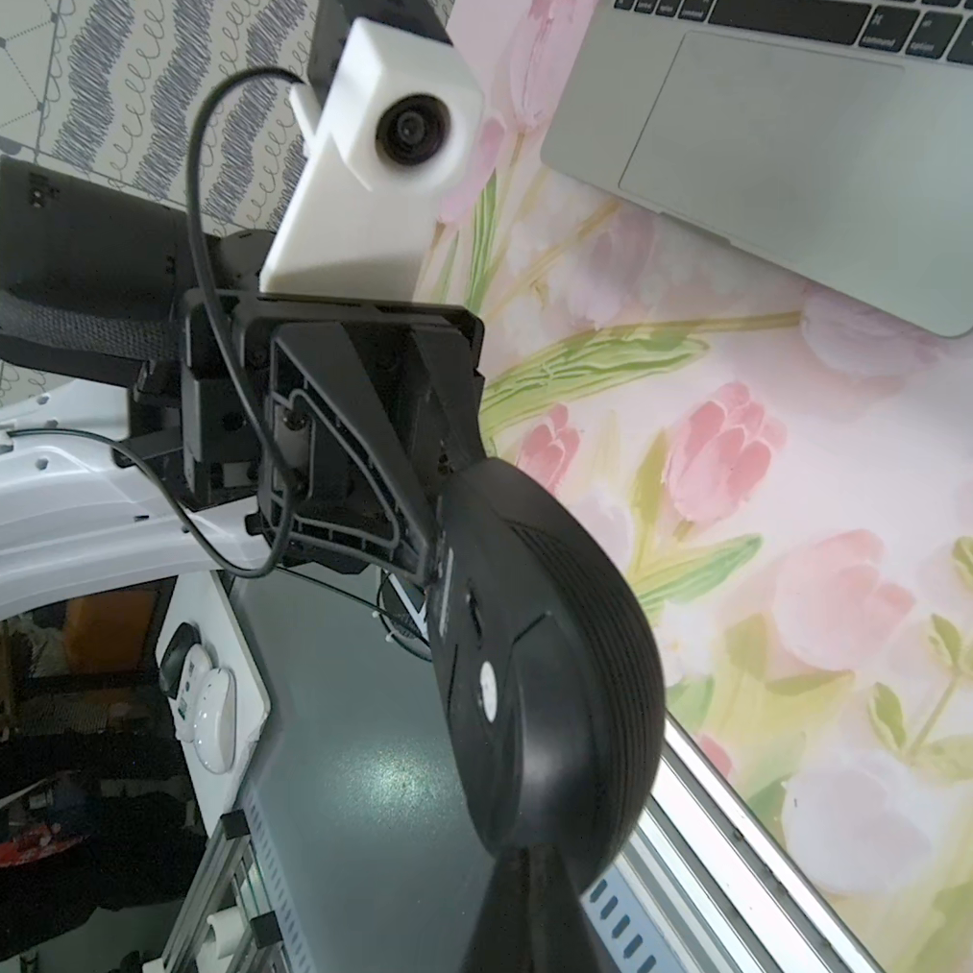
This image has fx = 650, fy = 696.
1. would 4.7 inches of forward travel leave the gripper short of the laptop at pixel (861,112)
Yes
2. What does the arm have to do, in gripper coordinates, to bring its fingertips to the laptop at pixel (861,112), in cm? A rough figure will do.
The gripper should go 16 centimeters right, 11 centimeters up and 29 centimeters forward.
